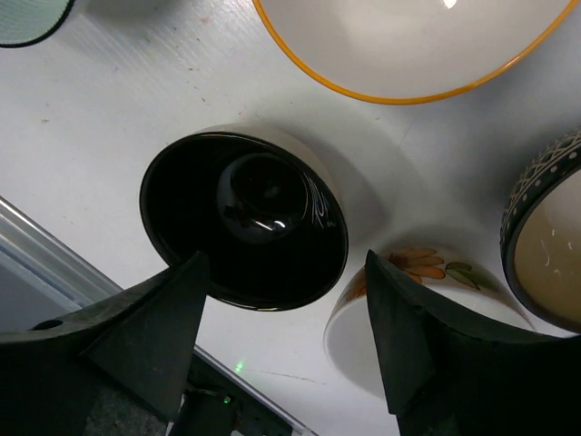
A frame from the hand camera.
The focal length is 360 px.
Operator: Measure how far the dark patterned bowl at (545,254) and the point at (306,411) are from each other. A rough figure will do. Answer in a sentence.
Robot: distance from the dark patterned bowl at (545,254) to the point at (306,411) is roughly 13 inches
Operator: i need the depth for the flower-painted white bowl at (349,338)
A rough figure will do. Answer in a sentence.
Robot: In this image, the depth of the flower-painted white bowl at (349,338) is roughly 9 inches.
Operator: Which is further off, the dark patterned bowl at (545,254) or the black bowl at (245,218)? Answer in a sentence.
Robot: Of the dark patterned bowl at (545,254) and the black bowl at (245,218), the one farther from the camera is the black bowl.
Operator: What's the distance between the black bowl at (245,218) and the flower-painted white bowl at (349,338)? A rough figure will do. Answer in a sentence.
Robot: Between the black bowl at (245,218) and the flower-painted white bowl at (349,338), the distance is 4 inches.
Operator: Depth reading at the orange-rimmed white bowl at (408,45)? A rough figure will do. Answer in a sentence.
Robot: The orange-rimmed white bowl at (408,45) has a depth from the camera of 6 inches.
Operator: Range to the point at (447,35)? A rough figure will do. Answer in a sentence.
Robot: In this image, the depth of the point at (447,35) is roughly 6 inches.
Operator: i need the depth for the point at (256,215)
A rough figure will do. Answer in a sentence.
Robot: Seen from the camera, the point at (256,215) lies at a depth of 9 inches.
